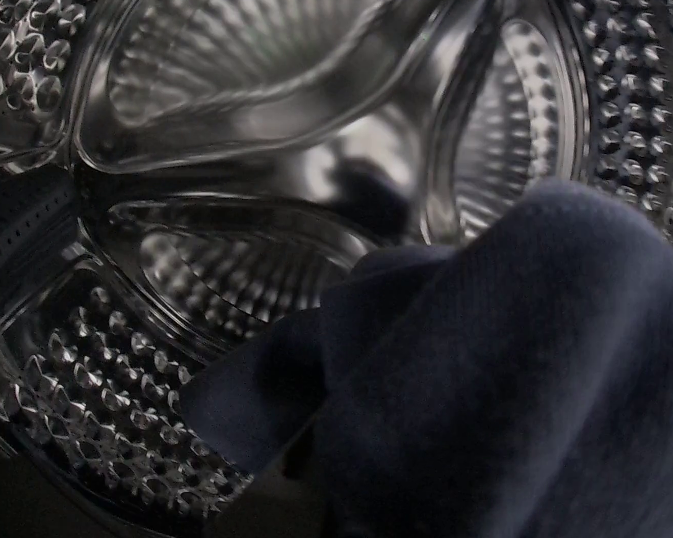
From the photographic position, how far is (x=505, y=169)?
21.1 cm

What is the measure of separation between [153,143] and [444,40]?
22.6cm

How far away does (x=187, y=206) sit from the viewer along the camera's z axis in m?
0.20

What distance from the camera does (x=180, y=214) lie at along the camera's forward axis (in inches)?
7.82

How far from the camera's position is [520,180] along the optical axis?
220 millimetres

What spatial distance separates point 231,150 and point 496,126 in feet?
0.72

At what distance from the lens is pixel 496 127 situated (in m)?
0.19

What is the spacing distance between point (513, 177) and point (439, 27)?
0.528 feet

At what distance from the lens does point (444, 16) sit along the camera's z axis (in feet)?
0.42

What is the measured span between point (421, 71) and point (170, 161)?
19.3cm

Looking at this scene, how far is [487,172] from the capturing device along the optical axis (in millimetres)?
206

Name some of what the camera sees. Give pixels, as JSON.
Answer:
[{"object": "garment", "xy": [560, 383]}, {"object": "shiny dimpled steel drum", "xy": [284, 58]}]

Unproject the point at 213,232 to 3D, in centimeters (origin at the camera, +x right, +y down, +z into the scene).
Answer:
(-9.9, -2.8, 20.6)

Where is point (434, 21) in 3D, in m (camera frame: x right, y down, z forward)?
(0.061, -0.172, 0.129)

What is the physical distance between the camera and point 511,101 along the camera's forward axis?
175 millimetres
